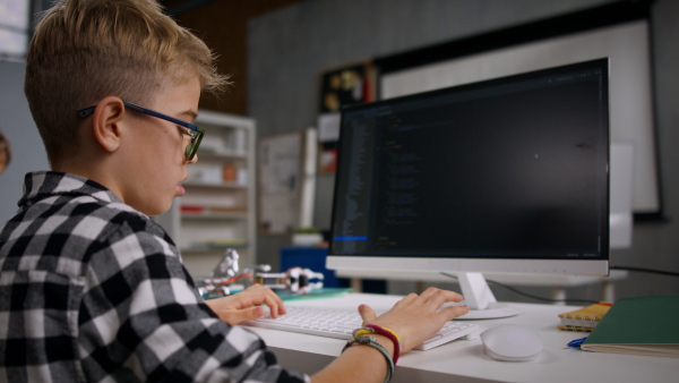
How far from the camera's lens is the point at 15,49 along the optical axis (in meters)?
2.94

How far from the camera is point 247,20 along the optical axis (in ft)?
18.5

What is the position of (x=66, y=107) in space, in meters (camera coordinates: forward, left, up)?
(0.71, 0.37, 0.11)

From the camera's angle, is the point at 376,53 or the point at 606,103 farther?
the point at 376,53

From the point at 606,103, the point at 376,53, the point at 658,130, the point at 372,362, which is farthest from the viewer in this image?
the point at 376,53

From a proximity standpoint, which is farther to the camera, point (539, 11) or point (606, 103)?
point (539, 11)

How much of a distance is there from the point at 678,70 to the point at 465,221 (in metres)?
2.81

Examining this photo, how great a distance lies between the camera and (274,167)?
16.8 feet

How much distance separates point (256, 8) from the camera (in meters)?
5.52

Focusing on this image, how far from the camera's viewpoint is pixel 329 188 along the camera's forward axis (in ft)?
15.6

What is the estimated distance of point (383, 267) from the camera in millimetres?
1132

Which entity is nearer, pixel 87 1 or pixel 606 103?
pixel 87 1

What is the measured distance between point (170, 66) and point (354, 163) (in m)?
0.55

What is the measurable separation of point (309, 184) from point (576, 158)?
12.9ft

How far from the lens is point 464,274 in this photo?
1072 mm

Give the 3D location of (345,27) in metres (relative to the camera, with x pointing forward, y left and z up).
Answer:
(4.73, -0.06, 1.45)

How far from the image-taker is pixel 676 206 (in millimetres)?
3121

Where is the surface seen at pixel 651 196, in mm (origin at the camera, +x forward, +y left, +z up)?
(3174, -1859, -30)

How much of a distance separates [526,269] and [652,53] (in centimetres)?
289

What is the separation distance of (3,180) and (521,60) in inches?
127

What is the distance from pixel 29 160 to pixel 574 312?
143 centimetres

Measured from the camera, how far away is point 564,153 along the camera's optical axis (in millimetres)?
955

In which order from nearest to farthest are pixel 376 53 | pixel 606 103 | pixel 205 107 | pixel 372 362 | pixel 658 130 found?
pixel 372 362 → pixel 606 103 → pixel 658 130 → pixel 376 53 → pixel 205 107
